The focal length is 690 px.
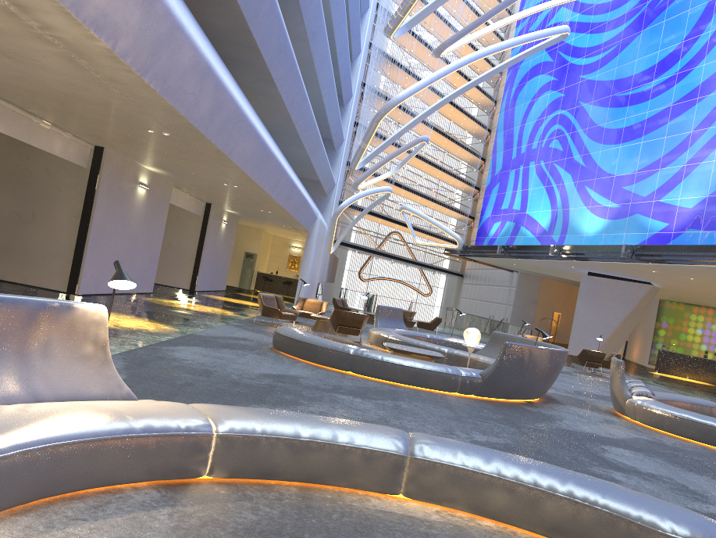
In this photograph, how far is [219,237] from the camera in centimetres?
2898

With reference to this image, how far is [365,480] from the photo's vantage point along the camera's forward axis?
476cm

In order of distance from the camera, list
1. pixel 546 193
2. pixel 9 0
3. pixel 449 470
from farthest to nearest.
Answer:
pixel 546 193 → pixel 9 0 → pixel 449 470

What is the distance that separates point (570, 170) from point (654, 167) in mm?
6077

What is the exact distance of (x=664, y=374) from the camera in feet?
105

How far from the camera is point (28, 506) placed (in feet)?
11.8

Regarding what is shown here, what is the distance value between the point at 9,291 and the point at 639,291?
26837mm

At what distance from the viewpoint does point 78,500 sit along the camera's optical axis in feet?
12.4

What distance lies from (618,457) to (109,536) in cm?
642

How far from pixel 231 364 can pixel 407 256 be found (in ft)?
141

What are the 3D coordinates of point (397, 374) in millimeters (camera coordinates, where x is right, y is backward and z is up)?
(609, -10750, -1637)

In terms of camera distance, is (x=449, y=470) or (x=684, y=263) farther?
(x=684, y=263)

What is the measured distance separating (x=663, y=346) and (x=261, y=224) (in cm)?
2017

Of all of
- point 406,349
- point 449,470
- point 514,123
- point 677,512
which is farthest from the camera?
point 514,123

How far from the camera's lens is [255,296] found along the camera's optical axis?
31.9 meters

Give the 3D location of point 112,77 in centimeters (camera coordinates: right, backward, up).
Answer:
(-314, -898, 245)

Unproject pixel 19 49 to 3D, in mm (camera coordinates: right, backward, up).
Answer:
(-4078, -8464, 2635)

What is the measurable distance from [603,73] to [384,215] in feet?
66.1

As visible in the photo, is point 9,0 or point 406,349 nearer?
point 9,0

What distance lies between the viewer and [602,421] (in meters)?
11.0

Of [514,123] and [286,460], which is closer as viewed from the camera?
[286,460]

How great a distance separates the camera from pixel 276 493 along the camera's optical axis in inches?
177

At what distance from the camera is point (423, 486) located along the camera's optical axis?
15.6ft
